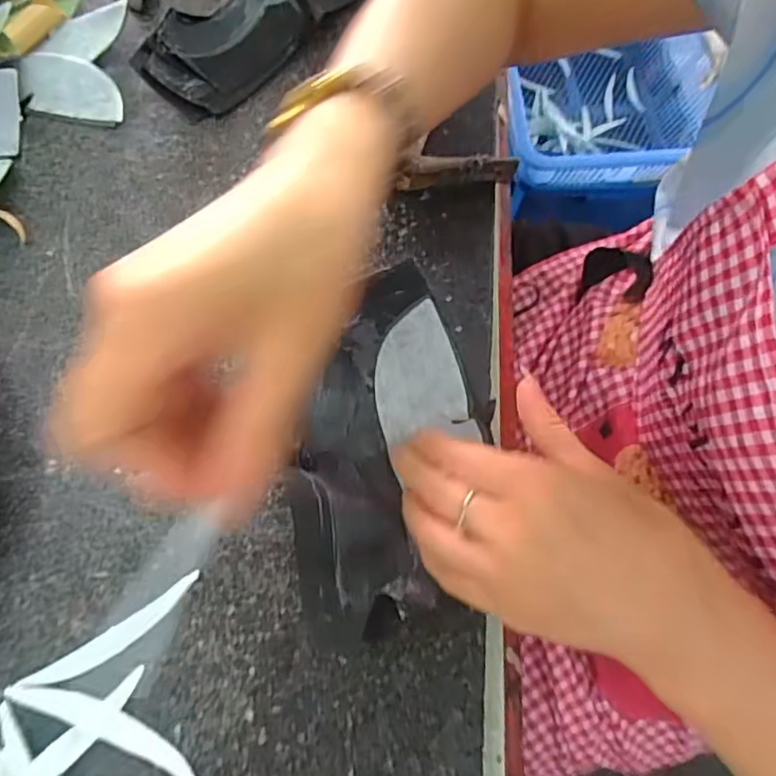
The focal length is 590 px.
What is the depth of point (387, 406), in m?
0.279
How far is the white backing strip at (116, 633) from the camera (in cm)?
28.7
